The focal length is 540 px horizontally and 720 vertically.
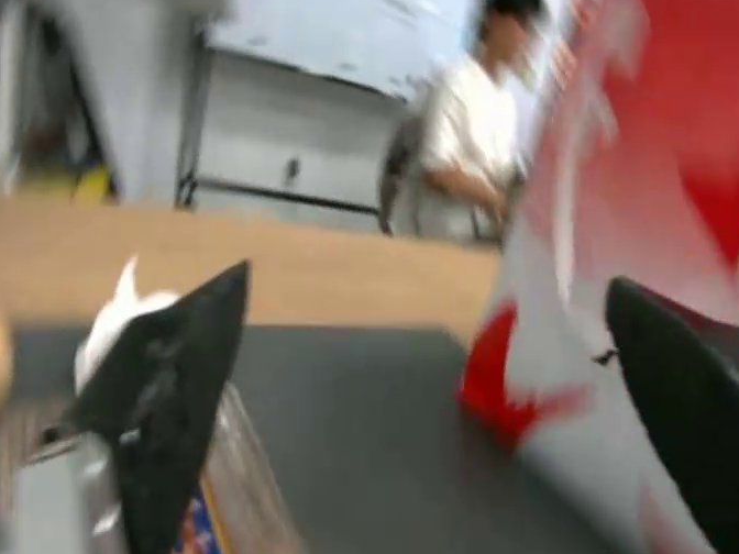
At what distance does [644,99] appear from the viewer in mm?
269

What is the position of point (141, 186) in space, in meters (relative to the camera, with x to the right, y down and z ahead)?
(-1.136, -0.337, 2.685)

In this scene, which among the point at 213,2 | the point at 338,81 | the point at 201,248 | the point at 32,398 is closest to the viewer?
the point at 32,398

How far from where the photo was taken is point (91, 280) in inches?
17.30

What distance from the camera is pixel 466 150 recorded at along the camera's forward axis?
204.2cm

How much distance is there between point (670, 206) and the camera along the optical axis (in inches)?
10.56

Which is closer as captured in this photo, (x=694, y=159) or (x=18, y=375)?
(x=694, y=159)

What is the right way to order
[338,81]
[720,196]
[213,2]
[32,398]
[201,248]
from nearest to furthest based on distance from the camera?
[720,196], [32,398], [201,248], [213,2], [338,81]

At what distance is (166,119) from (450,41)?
1.671 metres

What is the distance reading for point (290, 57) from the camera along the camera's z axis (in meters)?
2.718

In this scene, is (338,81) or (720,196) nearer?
(720,196)

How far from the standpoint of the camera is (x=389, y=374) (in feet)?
1.426

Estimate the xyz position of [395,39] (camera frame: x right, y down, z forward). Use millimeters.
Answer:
(146, -1006, 3040)

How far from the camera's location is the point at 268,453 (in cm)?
31.7

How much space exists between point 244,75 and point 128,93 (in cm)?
56.9

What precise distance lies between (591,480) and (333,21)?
2718 mm

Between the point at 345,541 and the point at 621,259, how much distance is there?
190 mm

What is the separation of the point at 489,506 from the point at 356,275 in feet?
1.036

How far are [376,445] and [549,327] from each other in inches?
5.14

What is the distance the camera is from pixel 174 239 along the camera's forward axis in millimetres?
563

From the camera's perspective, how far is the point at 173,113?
2653 millimetres

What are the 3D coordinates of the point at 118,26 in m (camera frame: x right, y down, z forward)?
(-1.133, -0.845, 2.447)

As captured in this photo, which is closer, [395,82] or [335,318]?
[335,318]
